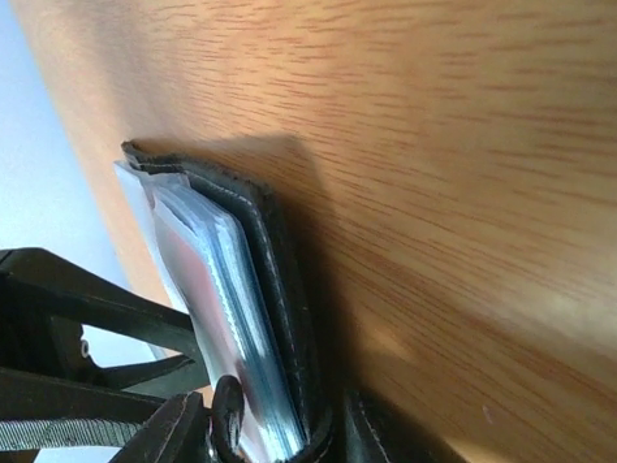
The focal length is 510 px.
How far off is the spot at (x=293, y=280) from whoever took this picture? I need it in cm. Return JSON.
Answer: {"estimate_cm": 9.3}
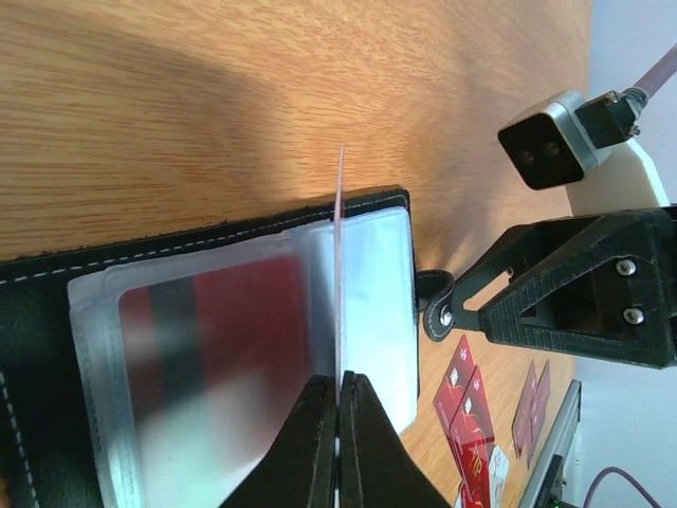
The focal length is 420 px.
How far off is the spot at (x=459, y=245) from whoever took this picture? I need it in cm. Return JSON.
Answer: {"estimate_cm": 24.8}
